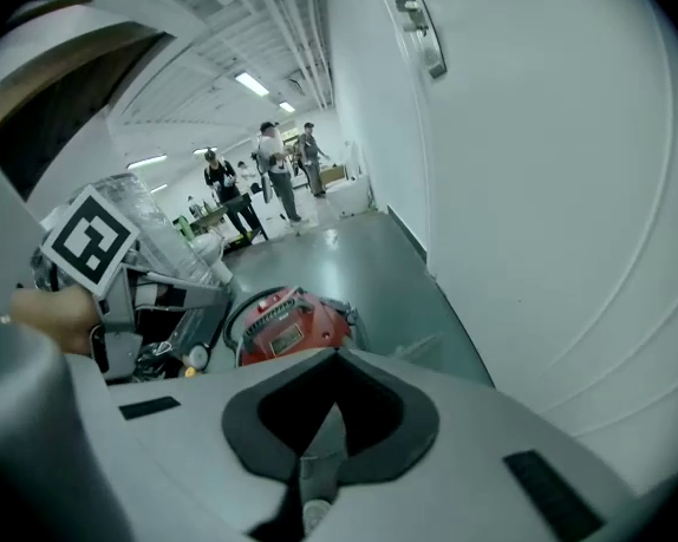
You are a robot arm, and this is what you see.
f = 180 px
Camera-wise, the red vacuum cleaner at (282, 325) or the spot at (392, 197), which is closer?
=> red vacuum cleaner at (282, 325)
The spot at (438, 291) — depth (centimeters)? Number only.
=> 77.7
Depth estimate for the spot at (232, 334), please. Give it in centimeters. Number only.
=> 93.6
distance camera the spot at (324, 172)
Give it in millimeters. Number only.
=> 3337
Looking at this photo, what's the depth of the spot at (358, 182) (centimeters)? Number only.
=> 235.6
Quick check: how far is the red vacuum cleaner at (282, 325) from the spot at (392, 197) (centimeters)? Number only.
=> 132.3
